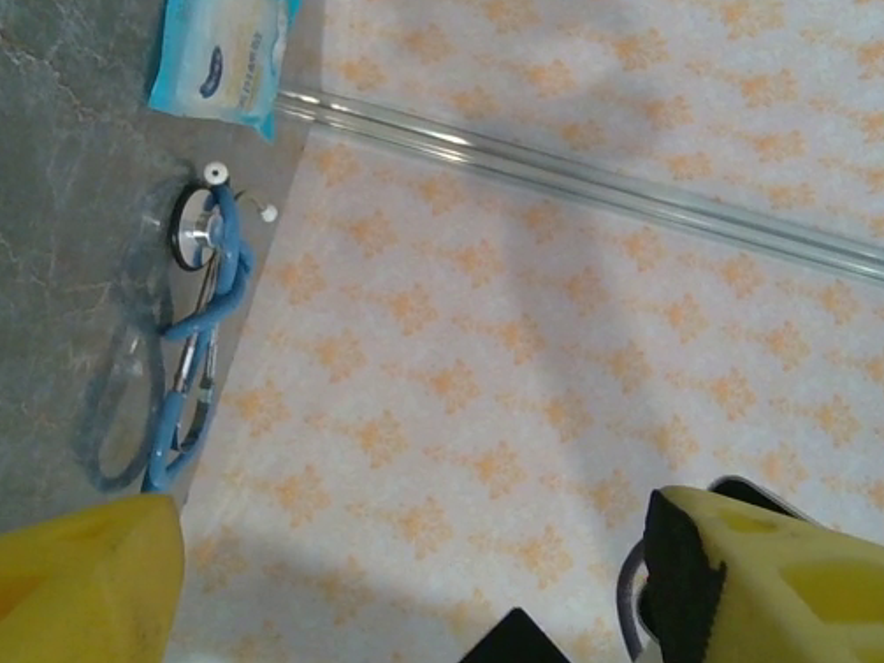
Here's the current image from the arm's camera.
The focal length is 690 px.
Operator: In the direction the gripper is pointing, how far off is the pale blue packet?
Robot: About 26.1 cm along the axis.
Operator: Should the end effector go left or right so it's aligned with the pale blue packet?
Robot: Left!
